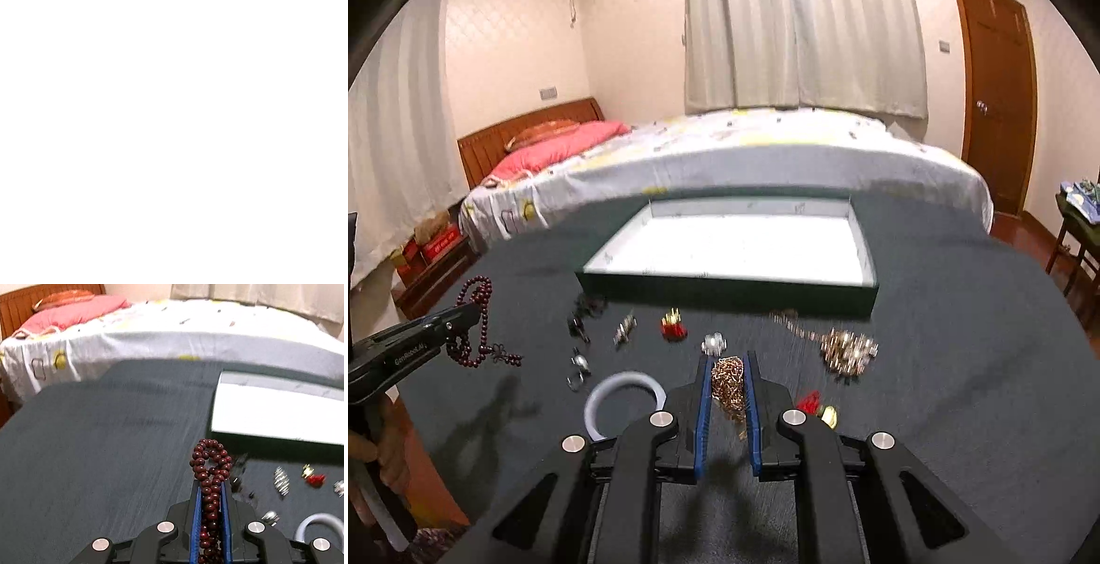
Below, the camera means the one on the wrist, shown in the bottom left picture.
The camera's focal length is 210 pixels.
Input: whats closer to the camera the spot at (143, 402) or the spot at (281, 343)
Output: The spot at (143, 402) is nearer the lens.
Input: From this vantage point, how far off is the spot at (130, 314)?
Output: I'd estimate 109.8 cm.
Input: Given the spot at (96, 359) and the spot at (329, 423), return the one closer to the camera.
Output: The spot at (329, 423), it seems.
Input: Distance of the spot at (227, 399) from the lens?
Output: Roughly 38.6 cm.
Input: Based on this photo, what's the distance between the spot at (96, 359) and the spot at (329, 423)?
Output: I'd say 75.8 cm.
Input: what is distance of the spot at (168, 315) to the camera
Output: I'd estimate 94.6 cm.
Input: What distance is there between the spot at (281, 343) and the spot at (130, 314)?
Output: They're about 89.0 cm apart.
